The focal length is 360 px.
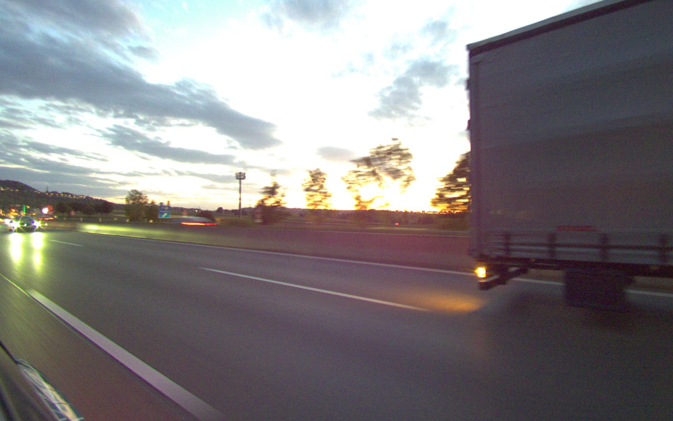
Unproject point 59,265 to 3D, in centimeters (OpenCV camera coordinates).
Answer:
(-850, 164, 1102)

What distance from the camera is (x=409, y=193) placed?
36213 millimetres

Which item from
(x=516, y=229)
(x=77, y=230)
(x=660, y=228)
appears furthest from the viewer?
(x=77, y=230)

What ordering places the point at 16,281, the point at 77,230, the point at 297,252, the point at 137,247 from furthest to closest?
the point at 77,230, the point at 137,247, the point at 297,252, the point at 16,281

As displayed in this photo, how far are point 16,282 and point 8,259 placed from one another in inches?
251

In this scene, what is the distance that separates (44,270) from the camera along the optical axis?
10031mm

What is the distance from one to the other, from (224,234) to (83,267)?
6709mm

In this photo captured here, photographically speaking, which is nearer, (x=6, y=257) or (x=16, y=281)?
(x=16, y=281)

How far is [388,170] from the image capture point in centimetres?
3701

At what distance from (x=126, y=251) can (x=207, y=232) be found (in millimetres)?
3669

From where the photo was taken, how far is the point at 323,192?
45.1 meters

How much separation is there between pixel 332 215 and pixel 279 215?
892 cm

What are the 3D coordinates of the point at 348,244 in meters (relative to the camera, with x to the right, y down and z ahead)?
(0.40, 1.08, 11.98)

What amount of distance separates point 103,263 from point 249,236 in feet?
18.3

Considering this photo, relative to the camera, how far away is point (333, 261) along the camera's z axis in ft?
37.6

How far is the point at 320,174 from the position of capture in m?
44.0

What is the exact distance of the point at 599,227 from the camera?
442cm

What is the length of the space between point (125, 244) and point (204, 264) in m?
10.8

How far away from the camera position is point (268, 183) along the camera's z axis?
50.8 meters

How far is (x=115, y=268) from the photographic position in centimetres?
1043

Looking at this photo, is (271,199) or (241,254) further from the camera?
(271,199)

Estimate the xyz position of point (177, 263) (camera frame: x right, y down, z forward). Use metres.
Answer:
(-4.95, 1.61, 11.21)

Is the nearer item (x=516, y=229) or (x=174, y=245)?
(x=516, y=229)
